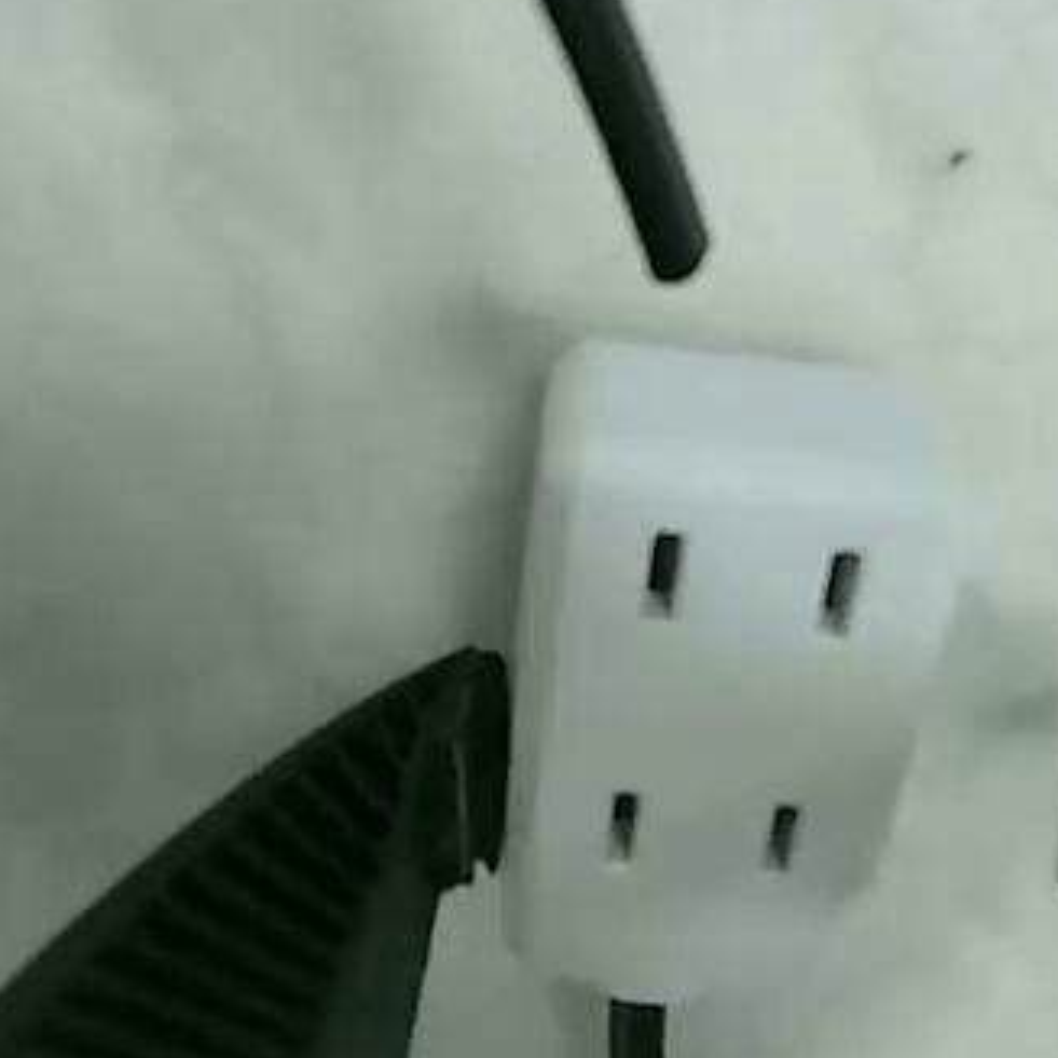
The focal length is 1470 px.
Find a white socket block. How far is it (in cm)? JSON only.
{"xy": [729, 671], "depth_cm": 13.0}
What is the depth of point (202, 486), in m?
0.155
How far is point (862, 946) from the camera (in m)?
0.171
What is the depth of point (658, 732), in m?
0.133
